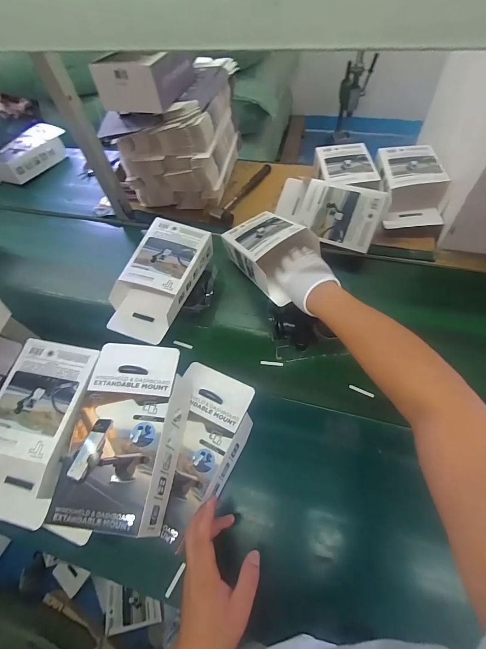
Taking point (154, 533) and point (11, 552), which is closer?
point (154, 533)

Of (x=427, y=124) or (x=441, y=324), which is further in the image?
(x=427, y=124)

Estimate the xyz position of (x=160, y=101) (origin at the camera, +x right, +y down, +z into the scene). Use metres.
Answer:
(-0.183, -0.497, 0.683)

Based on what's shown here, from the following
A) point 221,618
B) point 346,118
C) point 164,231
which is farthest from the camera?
point 346,118

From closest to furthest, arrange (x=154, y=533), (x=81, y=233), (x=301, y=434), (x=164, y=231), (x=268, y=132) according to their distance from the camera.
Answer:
(x=154, y=533)
(x=301, y=434)
(x=164, y=231)
(x=81, y=233)
(x=268, y=132)

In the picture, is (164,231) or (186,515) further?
(164,231)

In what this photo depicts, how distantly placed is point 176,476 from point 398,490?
36.0 cm

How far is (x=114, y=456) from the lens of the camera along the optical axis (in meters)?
0.421

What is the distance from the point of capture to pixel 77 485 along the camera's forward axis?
40.7 centimetres

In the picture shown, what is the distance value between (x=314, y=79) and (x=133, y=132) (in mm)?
2071

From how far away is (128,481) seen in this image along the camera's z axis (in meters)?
0.402

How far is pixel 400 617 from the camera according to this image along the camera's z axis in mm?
449

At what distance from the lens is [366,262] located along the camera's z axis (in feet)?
2.448

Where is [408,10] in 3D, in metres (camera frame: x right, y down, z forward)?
(0.320, -0.605, 0.592)

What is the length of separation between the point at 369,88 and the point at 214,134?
1.980 meters

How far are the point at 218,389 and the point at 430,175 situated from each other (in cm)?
72.8

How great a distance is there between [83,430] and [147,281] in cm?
28.9

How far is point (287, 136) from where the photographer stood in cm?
234.6

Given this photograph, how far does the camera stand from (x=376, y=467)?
1.735 feet

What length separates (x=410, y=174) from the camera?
2.512 ft

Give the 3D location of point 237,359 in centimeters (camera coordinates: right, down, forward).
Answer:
(-1.1, 7.5, 64.9)

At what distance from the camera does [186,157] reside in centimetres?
74.6

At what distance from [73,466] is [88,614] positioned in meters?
0.973
